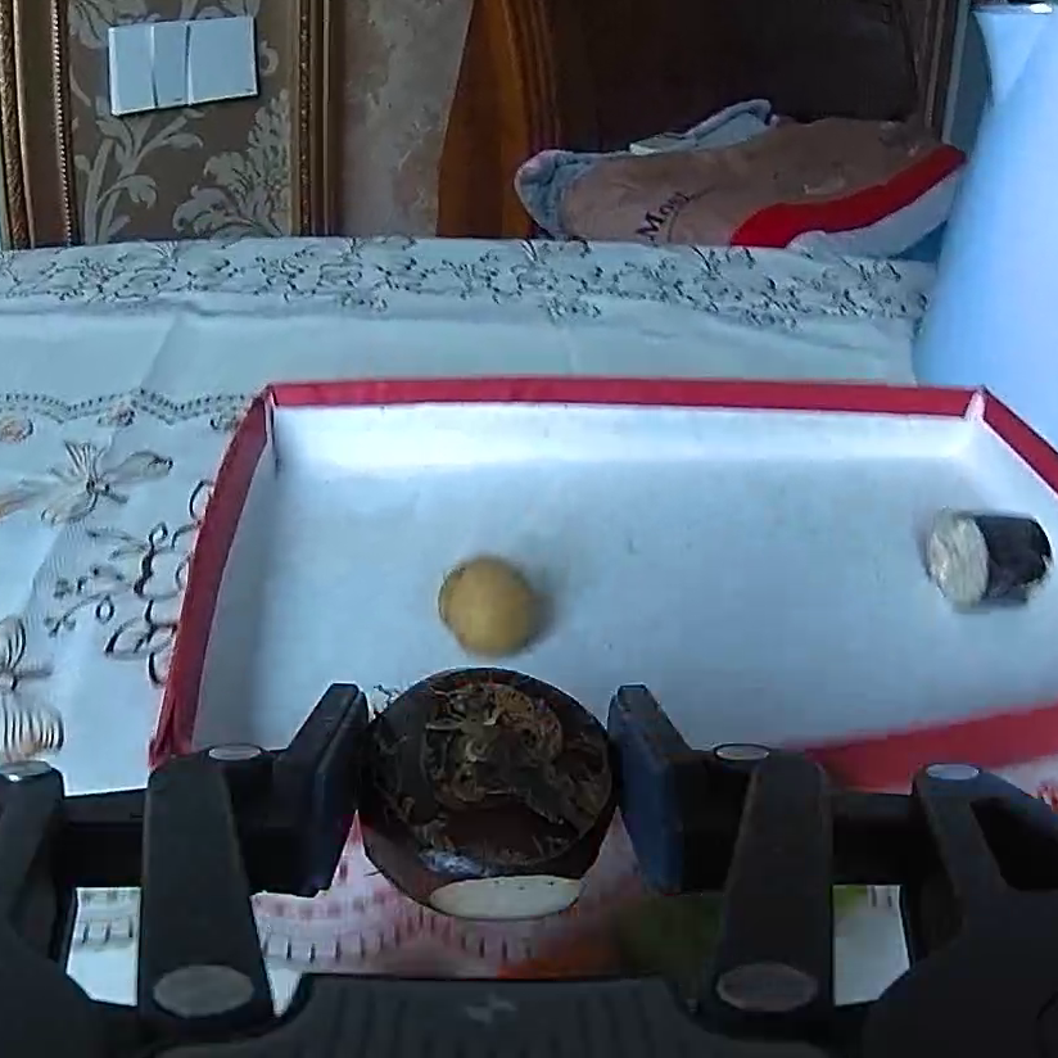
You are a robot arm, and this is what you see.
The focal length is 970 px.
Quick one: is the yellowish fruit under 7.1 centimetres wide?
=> yes
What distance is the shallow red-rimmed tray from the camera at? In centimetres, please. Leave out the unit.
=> 34.0
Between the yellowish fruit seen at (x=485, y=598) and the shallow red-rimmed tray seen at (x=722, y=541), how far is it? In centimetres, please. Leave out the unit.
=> 11.0
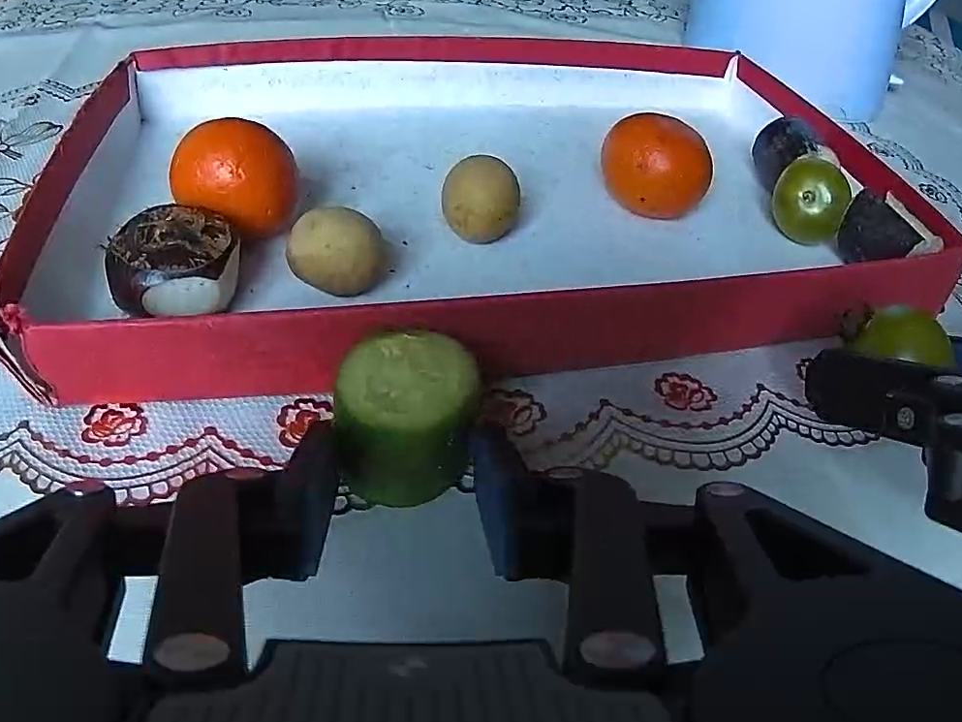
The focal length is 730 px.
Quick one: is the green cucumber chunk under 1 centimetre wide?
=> no
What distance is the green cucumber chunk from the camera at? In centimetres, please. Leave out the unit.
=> 14.6
